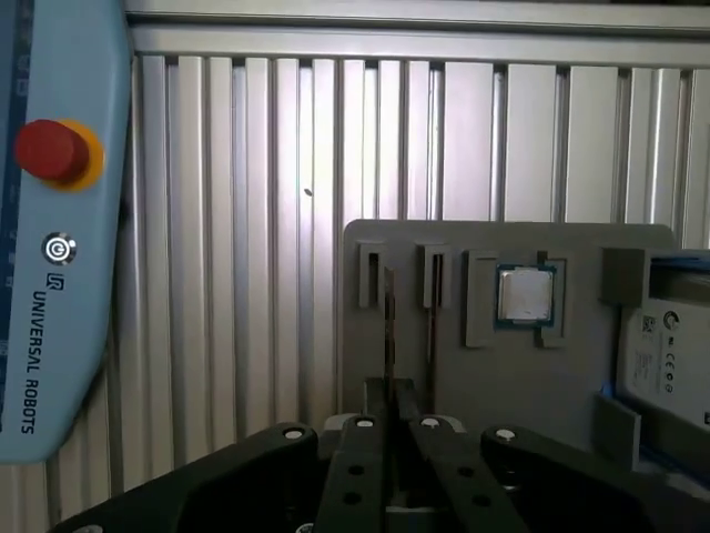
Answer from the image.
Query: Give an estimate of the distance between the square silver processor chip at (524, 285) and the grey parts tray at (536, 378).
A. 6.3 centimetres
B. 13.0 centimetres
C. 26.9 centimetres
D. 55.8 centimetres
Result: A
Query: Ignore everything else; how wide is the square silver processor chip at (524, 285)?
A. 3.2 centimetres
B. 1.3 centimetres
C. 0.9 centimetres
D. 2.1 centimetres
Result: A
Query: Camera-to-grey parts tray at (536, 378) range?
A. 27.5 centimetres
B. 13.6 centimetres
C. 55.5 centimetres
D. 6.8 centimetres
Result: A
